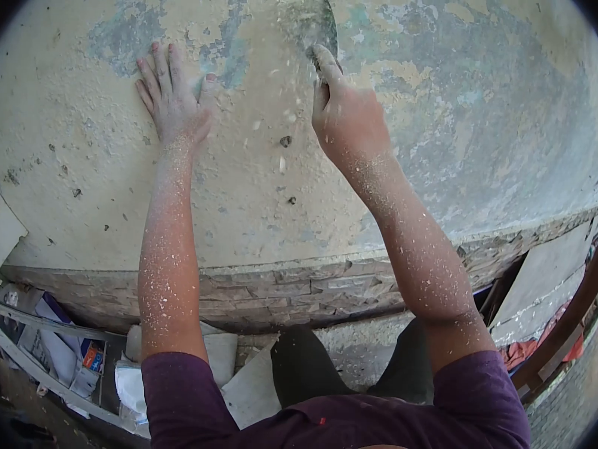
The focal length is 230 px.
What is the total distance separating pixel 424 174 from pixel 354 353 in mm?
747

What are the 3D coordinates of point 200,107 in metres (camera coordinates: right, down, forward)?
(-0.126, -0.149, 0.246)

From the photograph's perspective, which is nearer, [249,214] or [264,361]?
[249,214]

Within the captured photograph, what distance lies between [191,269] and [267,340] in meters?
0.783

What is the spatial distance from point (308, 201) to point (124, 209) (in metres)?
0.411

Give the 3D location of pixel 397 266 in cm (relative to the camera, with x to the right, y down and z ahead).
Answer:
(10.4, 4.4, 22.3)

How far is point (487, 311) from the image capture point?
3.795 ft

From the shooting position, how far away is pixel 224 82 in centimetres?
25.2

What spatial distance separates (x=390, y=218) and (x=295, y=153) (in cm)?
21.2

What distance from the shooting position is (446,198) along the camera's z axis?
47.3 cm

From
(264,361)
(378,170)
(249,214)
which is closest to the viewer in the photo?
(378,170)

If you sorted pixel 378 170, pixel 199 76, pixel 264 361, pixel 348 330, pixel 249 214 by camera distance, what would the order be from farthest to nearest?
pixel 348 330, pixel 264 361, pixel 249 214, pixel 199 76, pixel 378 170

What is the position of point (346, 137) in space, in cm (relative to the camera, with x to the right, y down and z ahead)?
(4.2, -7.6, 18.9)

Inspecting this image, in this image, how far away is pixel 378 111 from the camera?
193mm

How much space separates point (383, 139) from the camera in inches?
7.77

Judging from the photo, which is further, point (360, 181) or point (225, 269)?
point (225, 269)

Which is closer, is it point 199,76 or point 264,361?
point 199,76

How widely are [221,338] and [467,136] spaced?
3.568 feet

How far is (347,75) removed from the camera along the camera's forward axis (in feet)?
0.854

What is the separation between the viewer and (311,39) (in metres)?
0.194

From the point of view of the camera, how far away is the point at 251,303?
793 millimetres

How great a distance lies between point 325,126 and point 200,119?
0.168m

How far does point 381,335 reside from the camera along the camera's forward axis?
0.860 meters
